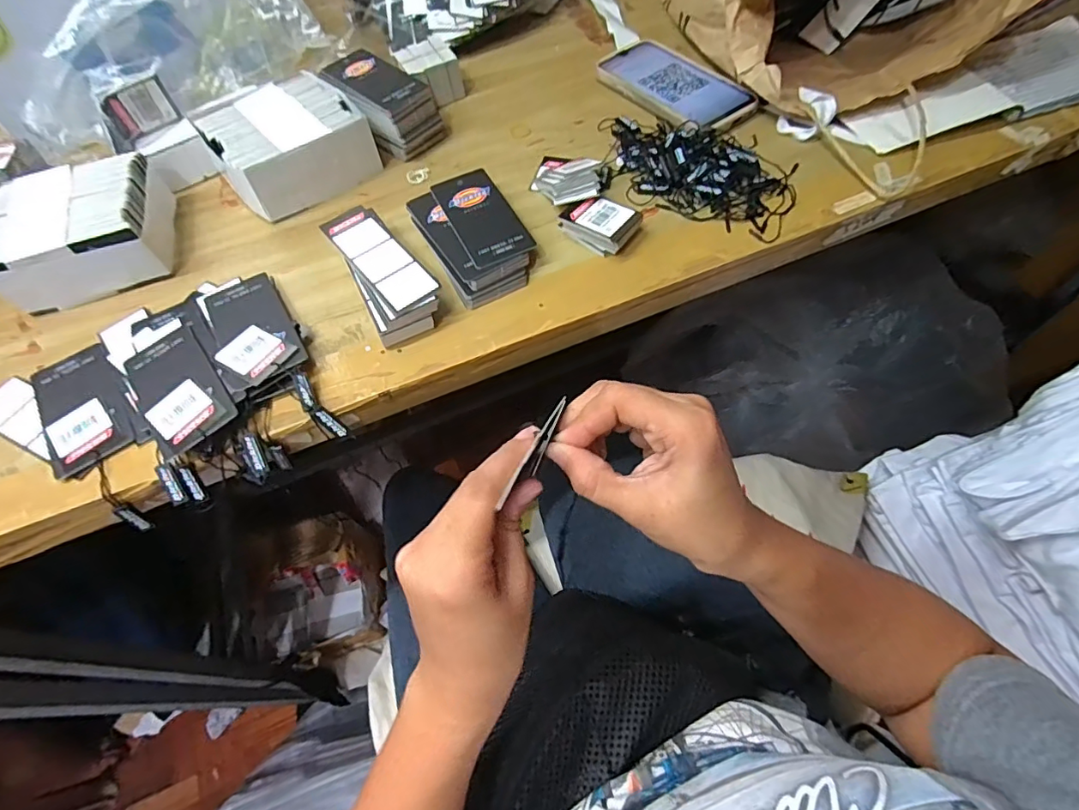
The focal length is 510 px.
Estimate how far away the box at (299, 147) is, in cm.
45.8
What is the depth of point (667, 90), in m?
0.493
